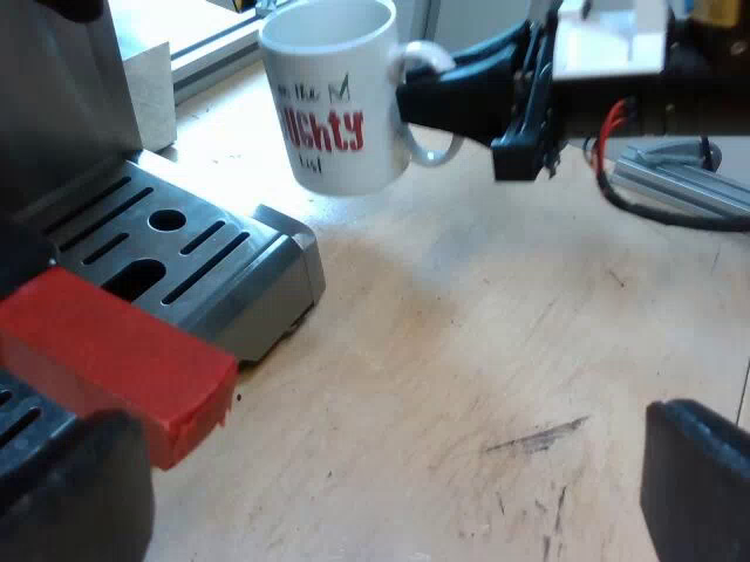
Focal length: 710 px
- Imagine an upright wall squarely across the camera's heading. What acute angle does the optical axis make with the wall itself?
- Approximately 48 degrees
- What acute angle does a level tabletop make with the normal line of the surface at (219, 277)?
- Approximately 87 degrees
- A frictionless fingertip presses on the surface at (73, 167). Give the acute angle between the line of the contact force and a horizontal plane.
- Approximately 3 degrees
